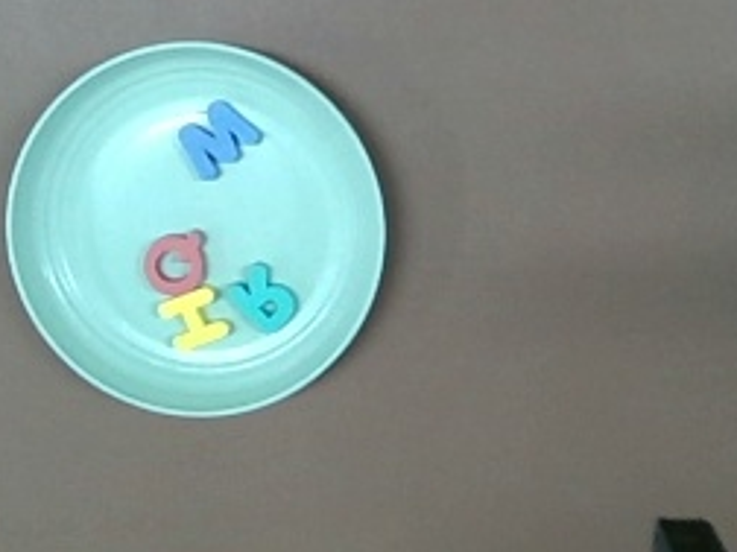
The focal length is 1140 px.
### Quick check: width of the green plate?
7.8 inches

